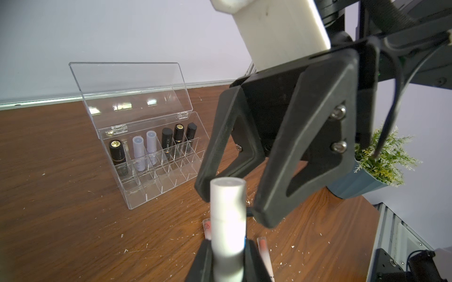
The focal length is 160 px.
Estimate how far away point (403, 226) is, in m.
0.519
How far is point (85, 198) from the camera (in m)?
0.273
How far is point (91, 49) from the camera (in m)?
0.370
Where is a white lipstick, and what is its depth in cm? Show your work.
Pixel: (227, 212)
Edges: (211, 229), (246, 229)
Span in pixels = 246 - 211 = 35 px
Actual span ≈ 1.7 cm
Depth = focal length * actual span / span in pixels = 160 * 1.7 / 35 = 7.8 cm
